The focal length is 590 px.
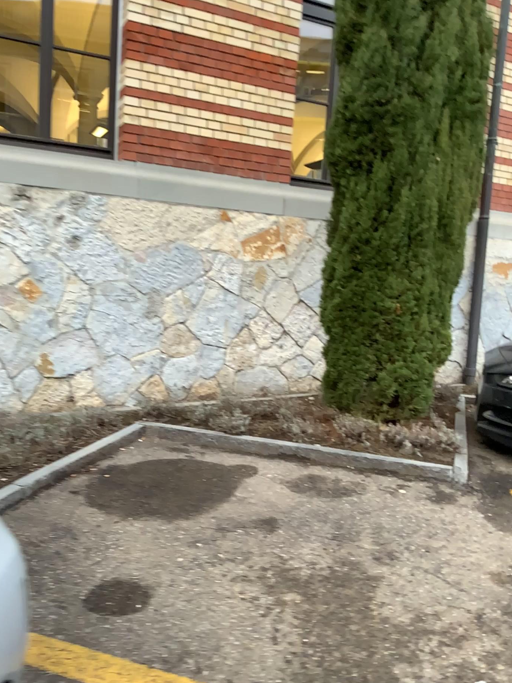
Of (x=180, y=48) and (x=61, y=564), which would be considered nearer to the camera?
(x=61, y=564)

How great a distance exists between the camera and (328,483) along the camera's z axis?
3.66 metres

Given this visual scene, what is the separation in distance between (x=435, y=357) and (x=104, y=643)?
2.96 meters

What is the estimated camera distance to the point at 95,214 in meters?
4.60

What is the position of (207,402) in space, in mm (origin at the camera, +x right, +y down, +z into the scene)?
(-382, 483, 4713)

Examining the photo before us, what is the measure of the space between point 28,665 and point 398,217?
127 inches

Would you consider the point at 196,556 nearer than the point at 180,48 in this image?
Yes

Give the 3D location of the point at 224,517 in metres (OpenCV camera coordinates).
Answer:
(-0.16, 0.93, 3.13)

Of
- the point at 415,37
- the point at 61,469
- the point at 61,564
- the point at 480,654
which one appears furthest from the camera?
the point at 415,37

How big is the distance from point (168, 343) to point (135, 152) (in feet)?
5.15

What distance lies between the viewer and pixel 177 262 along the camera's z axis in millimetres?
4944

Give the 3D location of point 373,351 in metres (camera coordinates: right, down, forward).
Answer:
(0.82, 0.07, 4.13)

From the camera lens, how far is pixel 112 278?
4.73 metres

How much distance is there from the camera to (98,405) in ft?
14.8

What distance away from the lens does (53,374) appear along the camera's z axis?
4600mm

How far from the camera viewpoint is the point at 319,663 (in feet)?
6.70

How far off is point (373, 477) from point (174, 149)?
3042mm

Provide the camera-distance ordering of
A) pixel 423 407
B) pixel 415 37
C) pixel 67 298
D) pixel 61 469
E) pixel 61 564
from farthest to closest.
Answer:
pixel 67 298, pixel 423 407, pixel 415 37, pixel 61 469, pixel 61 564

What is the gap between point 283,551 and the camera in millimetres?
2791

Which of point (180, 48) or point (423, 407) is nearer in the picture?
point (423, 407)

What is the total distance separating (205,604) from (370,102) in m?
3.21

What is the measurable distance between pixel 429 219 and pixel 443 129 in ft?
1.95

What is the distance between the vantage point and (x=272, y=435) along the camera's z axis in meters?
4.41
